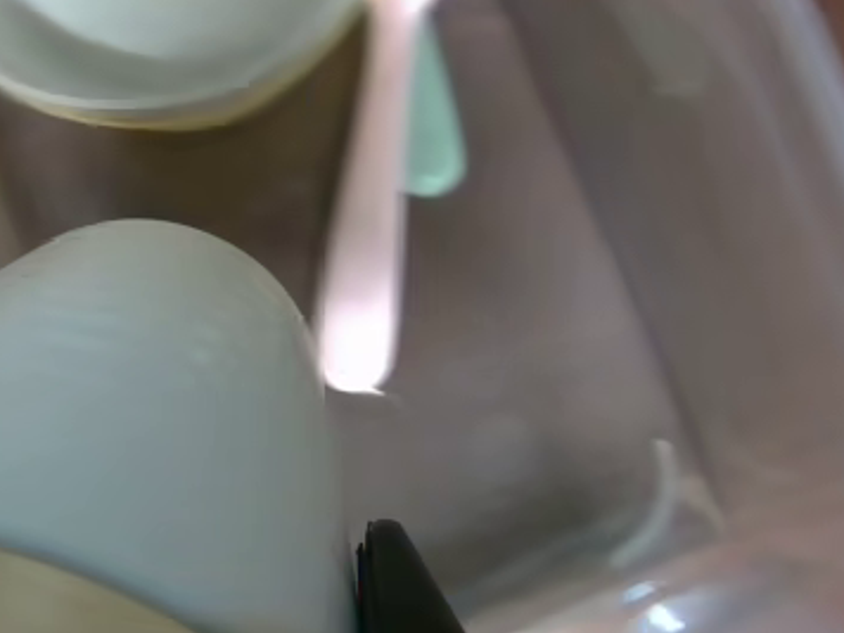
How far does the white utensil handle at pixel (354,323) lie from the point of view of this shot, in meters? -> The depth is 0.217 m.
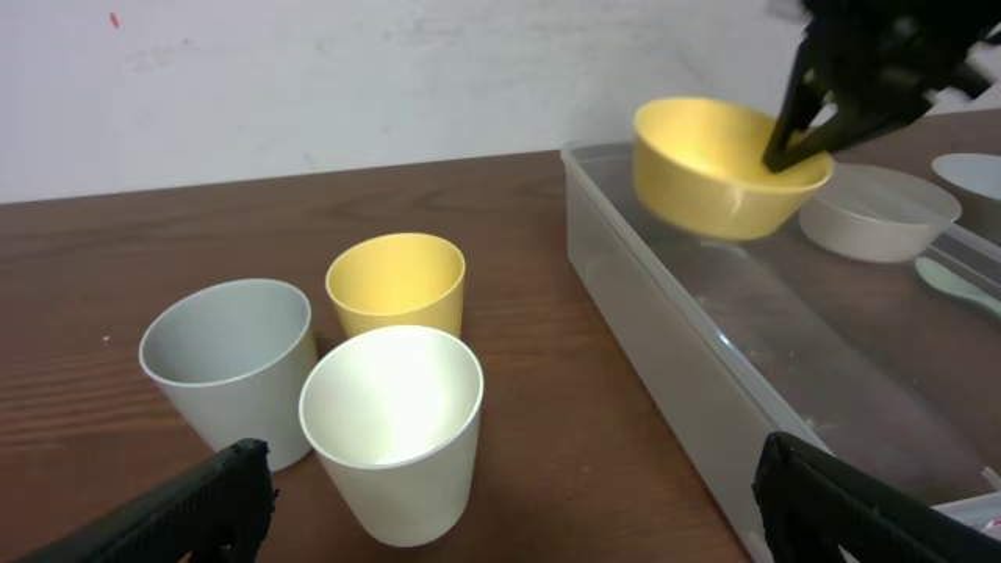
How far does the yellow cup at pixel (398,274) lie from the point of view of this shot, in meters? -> The depth is 0.316 m.
